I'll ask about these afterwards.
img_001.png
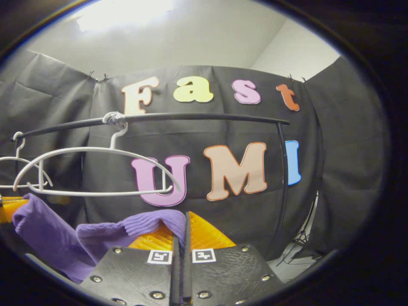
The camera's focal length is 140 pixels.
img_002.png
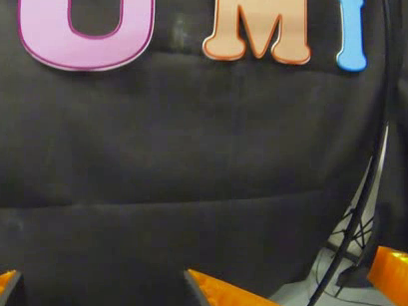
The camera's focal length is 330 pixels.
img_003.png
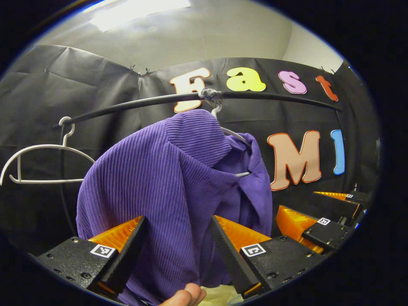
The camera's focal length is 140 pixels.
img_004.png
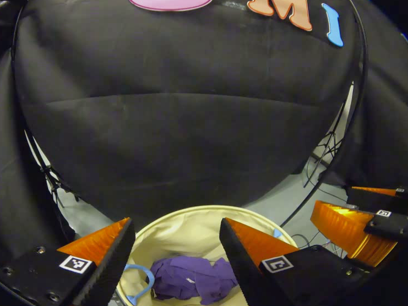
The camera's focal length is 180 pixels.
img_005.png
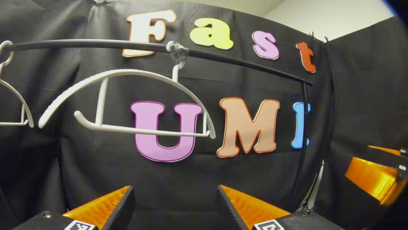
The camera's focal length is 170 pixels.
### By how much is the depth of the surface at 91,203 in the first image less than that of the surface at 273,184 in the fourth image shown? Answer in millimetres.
406 mm

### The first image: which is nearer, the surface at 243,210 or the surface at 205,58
the surface at 243,210

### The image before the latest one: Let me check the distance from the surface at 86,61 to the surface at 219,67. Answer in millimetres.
approx. 365 mm

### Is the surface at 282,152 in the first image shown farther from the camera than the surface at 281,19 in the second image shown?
no

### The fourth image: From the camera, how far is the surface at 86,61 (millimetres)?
approx. 314 mm

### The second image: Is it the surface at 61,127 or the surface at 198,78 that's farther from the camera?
the surface at 198,78

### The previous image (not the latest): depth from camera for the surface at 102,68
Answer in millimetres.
approx. 344 mm

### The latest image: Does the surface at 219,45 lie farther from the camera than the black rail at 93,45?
yes

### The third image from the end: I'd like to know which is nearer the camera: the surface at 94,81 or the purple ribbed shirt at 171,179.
the purple ribbed shirt at 171,179

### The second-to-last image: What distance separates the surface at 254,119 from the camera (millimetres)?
approx. 552 mm

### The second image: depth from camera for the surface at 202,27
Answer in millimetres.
approx. 591 mm

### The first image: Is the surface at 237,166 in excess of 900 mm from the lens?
no

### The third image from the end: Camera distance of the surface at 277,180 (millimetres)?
approx. 556 mm

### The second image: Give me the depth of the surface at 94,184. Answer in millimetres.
approx. 581 mm

